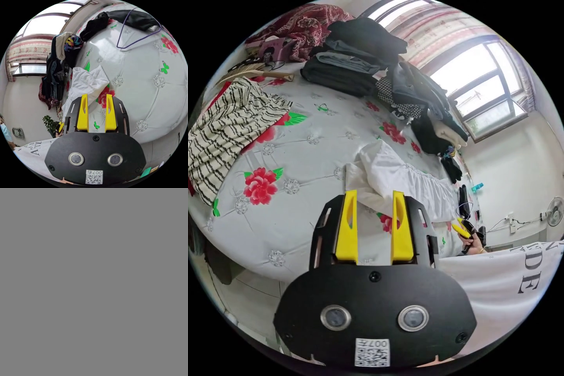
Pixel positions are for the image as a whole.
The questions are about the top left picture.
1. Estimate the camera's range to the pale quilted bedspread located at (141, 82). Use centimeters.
Maybe 9.6 cm.
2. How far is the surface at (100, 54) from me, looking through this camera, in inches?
7.4 in, roughly.
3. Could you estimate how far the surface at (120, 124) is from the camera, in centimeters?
It's 6.1 cm away.
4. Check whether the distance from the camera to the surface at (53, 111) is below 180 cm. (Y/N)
Y
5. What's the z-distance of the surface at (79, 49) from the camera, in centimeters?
The surface at (79, 49) sits about 34.9 cm away.
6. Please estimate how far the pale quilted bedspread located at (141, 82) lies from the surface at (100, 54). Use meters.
~0.186 m
